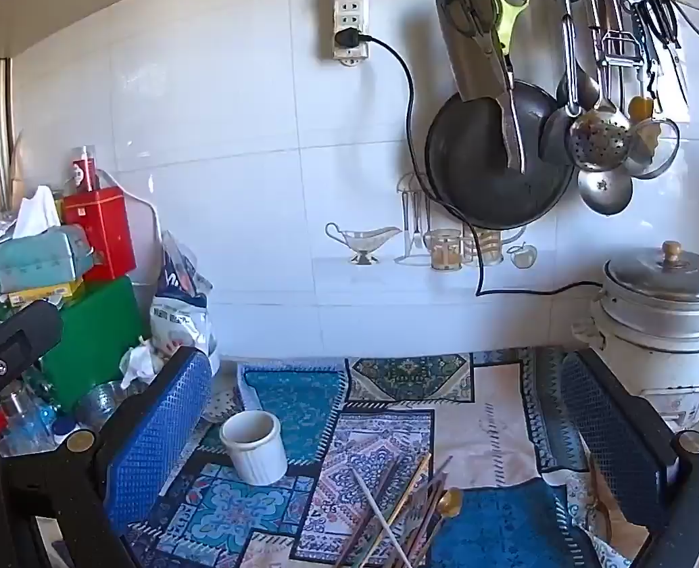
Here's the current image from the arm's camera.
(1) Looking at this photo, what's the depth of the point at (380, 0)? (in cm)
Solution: 56.5
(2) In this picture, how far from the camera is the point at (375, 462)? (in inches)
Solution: 24.2
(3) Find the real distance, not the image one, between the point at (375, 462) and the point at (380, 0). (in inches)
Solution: 29.2
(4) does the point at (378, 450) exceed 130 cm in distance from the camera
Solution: No
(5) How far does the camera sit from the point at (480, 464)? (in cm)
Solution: 57.7
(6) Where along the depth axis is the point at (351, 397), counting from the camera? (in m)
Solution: 0.788
